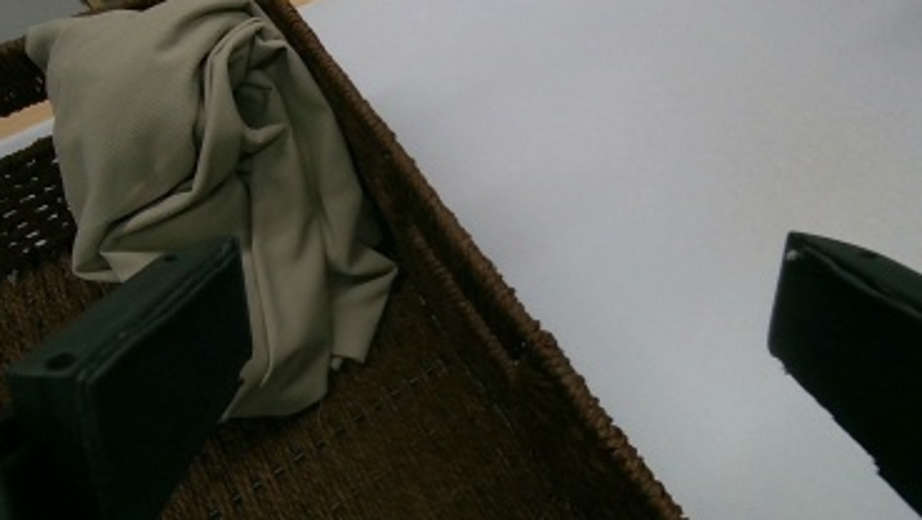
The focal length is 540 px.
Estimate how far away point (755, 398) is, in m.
0.263
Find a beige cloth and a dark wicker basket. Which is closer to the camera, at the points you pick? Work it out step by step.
Beige cloth: at (201, 146), depth ≈ 21.7 cm
Dark wicker basket: at (461, 428), depth ≈ 25.5 cm
Depths: 21.7 < 25.5
Closer: beige cloth
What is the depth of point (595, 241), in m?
0.310
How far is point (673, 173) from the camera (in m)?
0.332
